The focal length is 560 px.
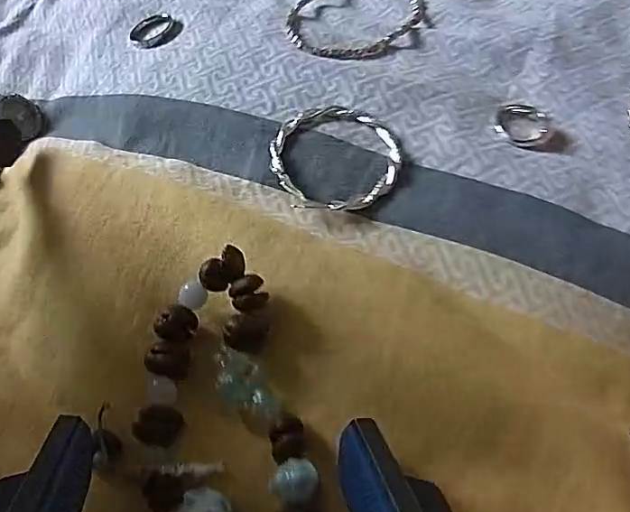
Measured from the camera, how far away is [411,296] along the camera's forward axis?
14.6 cm

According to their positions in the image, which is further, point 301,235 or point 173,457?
point 301,235

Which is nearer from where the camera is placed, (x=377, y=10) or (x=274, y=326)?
(x=274, y=326)

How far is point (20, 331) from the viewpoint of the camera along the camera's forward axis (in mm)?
149

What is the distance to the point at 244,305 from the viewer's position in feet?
0.450

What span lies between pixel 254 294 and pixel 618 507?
0.108m

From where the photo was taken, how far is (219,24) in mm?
219

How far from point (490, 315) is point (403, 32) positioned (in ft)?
0.393

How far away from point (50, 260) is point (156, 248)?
37 millimetres

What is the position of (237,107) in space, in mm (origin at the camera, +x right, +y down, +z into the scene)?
(-26, -52, 188)

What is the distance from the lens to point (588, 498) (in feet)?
0.375

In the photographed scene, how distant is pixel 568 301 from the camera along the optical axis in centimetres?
14.2

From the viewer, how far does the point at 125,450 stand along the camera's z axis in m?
0.127

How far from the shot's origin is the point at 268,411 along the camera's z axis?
0.131 meters

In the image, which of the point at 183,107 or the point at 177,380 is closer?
the point at 177,380

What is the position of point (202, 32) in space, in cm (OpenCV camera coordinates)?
(-4.4, -9.4, 21.6)

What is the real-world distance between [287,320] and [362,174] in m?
0.053
